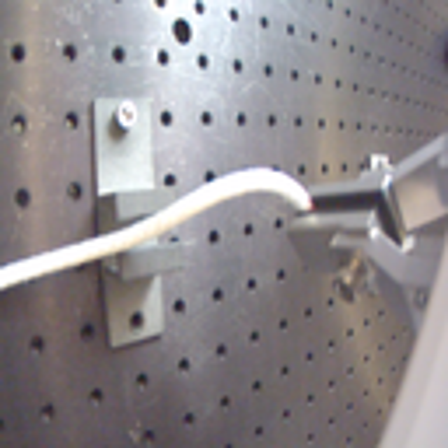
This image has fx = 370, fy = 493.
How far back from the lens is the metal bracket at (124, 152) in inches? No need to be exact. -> I'd estimate 7 inches.
